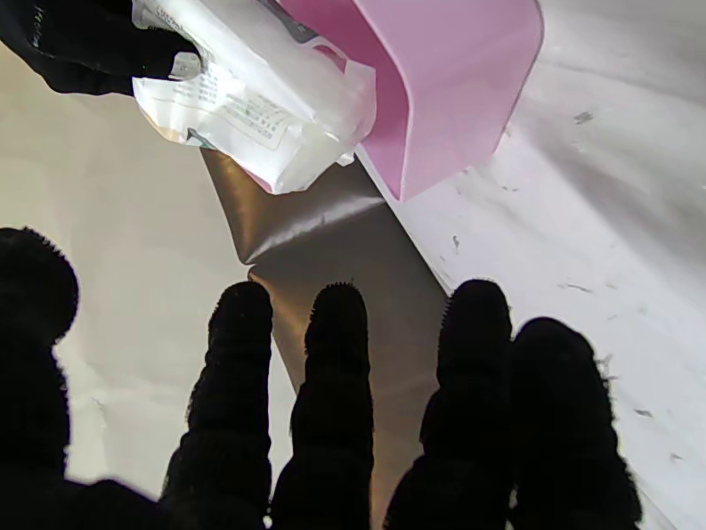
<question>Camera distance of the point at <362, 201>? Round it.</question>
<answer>0.57 m</answer>
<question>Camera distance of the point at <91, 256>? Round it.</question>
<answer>0.55 m</answer>
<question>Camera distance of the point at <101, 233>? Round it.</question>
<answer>0.56 m</answer>
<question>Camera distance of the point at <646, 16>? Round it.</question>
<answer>0.15 m</answer>
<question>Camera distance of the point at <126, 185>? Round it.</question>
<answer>0.59 m</answer>
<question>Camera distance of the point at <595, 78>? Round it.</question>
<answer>0.18 m</answer>
